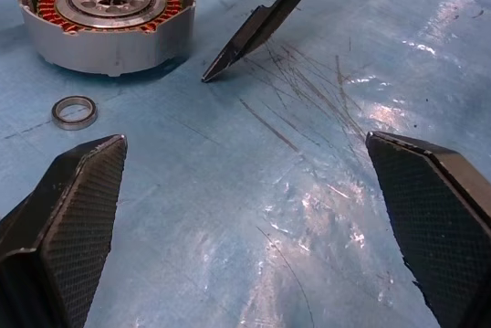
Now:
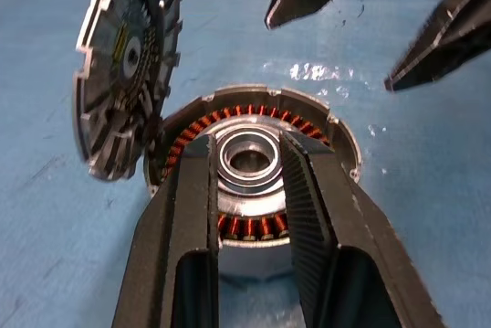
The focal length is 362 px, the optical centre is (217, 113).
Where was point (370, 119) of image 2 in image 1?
[452, 91]
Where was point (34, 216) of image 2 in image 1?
hidden
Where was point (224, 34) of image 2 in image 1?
out of view
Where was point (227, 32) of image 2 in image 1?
out of view
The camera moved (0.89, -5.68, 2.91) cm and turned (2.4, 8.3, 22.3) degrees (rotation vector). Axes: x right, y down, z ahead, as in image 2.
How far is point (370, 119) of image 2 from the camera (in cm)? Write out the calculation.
In image 1: (452, 91)
Lens distortion: small
With the camera's turn undone = (452, 91) rotated by (-2.4, -8.3, -22.3) degrees = (363, 36)
Parallax in y = 36 - 119 = -83 px
Pixels from centre = 36 - 113 = -77 px
Depth = (focal length · move down - pixels from centre · move ahead) / parallax = (362 · (-5.68) - (-77) · 2.91) / (-83) = (-2056.16 - (-224.07)) / (-83) = -1832.09 / (-83) = 22.1 cm
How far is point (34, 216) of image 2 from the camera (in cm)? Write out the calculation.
In image 1: hidden, so can't triangulate
Depth ≈ 18.1 cm
